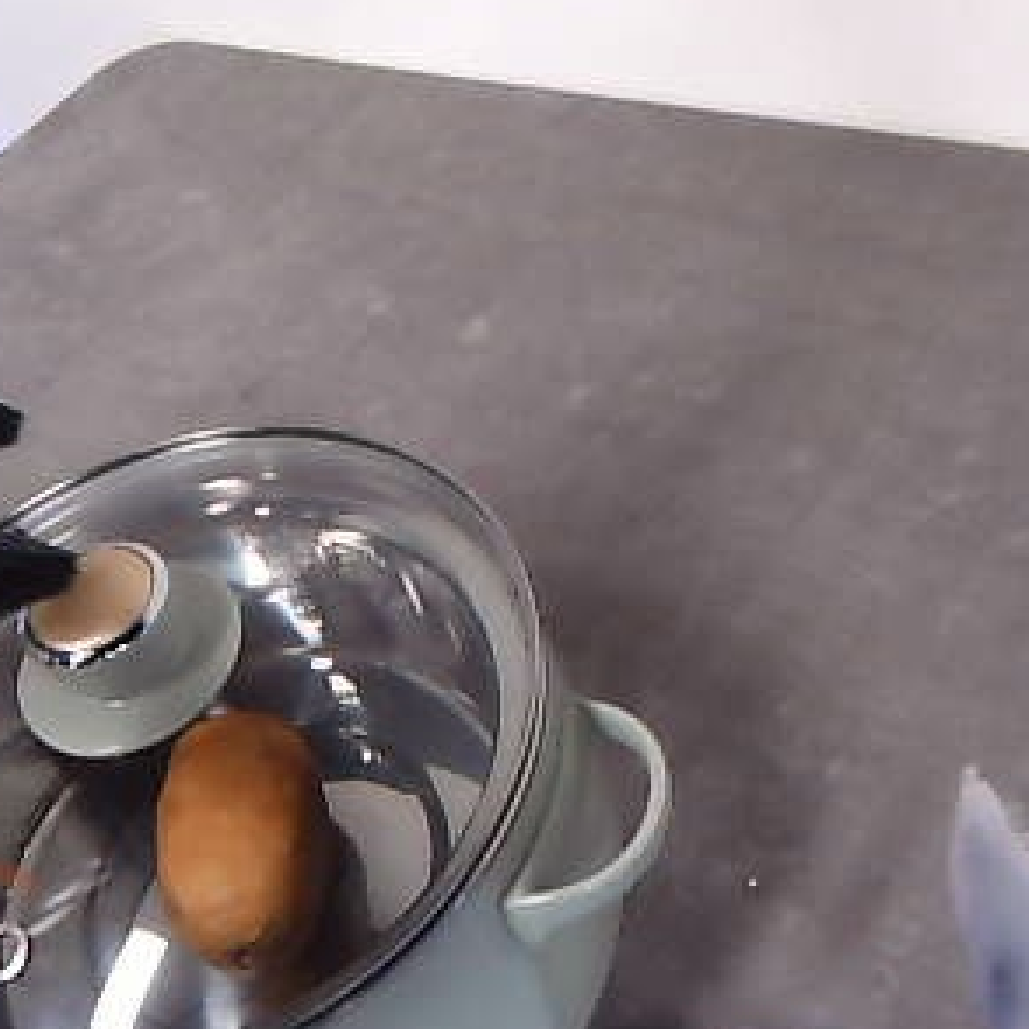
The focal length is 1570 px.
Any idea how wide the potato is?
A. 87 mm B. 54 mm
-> B. 54 mm
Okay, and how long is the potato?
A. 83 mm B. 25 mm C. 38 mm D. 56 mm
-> A. 83 mm
